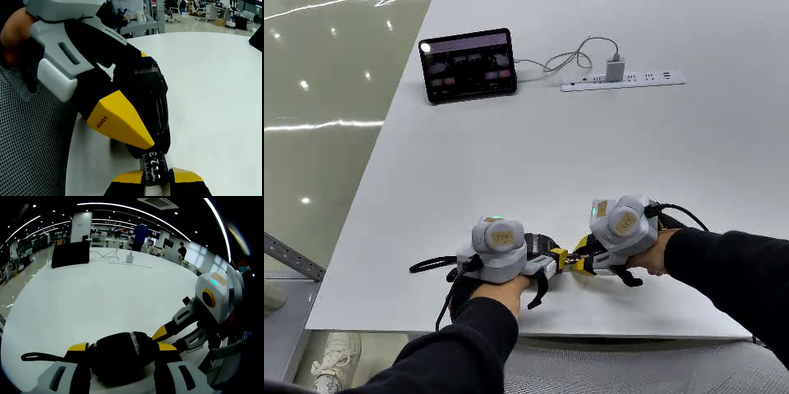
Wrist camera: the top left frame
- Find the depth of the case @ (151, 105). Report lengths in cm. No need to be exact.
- The camera is 10 centimeters from the case @ (151, 105).
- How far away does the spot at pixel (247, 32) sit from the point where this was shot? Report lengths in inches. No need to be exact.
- Approximately 108 inches.
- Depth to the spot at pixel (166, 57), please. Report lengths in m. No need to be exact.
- I'd estimate 0.28 meters.
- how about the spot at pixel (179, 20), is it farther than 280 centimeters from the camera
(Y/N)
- Y
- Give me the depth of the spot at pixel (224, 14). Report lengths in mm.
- I'd say 2984 millimeters.
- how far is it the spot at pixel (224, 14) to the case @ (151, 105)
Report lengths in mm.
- It's about 5196 millimeters.
